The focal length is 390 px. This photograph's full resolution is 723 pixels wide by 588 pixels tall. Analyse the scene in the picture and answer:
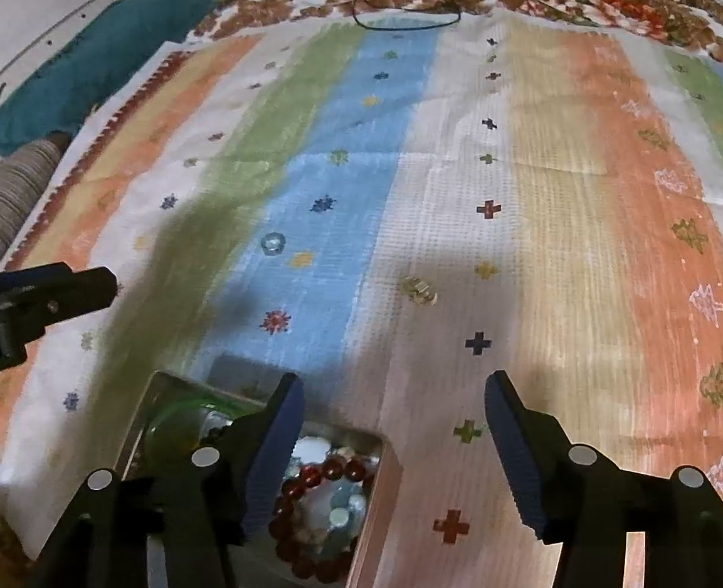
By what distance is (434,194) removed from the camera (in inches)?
12.20

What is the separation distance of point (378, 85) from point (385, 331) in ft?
1.073

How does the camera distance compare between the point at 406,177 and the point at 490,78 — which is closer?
the point at 406,177

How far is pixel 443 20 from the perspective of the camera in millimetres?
518

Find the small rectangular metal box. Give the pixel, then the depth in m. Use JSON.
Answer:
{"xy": [368, 531], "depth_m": 0.145}

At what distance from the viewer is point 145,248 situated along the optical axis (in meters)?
0.349

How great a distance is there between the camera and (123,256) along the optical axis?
1.153ft

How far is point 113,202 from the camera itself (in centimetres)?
41.3

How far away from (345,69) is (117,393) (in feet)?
1.527

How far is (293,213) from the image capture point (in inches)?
13.18

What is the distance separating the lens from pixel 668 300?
0.723 ft

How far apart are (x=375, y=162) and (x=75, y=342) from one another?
1.125ft

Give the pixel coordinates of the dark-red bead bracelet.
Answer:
[315,513]

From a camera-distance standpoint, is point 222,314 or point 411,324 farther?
point 222,314

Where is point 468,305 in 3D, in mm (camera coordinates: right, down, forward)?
(72, 8, 253)

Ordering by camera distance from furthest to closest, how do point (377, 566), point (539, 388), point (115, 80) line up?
point (115, 80) > point (539, 388) > point (377, 566)

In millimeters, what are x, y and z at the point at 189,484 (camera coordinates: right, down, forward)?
(-37, 39, 68)

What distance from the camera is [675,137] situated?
0.305 meters

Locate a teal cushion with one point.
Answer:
(88, 66)

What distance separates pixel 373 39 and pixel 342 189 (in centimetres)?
34.8
